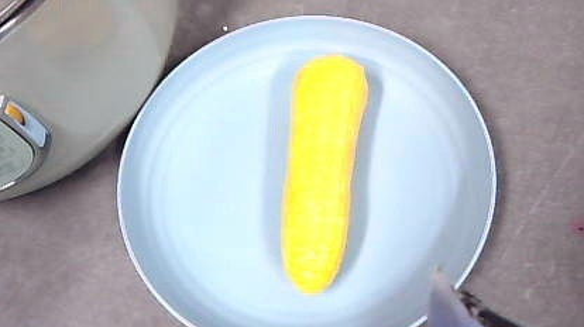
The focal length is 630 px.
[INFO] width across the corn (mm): 34
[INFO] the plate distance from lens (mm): 369
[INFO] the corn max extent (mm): 131
